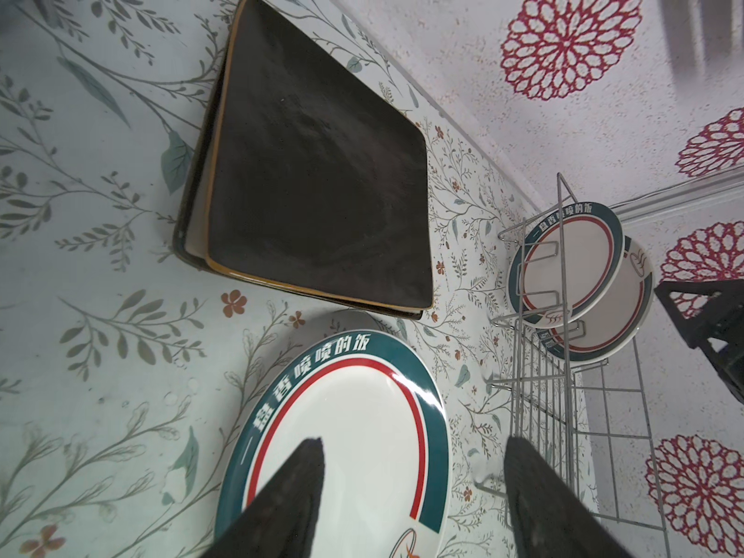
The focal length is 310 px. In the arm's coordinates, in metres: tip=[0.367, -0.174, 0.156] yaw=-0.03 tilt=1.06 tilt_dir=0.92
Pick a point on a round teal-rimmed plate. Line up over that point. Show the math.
Round teal-rimmed plate: at (603, 330)
Where the gripper would land: (248, 426)
Offset right in the picture ≈ 0.438 m
Offset up in the picture ≈ 0.090 m
Picture right, in the arm's axes = (cos(yaw), sin(yaw)) = (cos(-0.03), sin(-0.03)) = (1.000, -0.030)
Picture up, in the arm's axes = (-sin(yaw), cos(yaw)) = (0.030, 1.000)
Move = offset right × picture right + offset up × picture up = 0.438 × (1.000, -0.030) + 0.090 × (0.030, 1.000) = (0.441, 0.077) m
New position = tip + move = (0.367, -0.174) + (0.441, 0.077) = (0.808, -0.097) m
Length of the move = √(0.441² + 0.077²) = 0.448 m
Already lined up (within 0.02 m)? 0.448 ≥ 0.02, so no
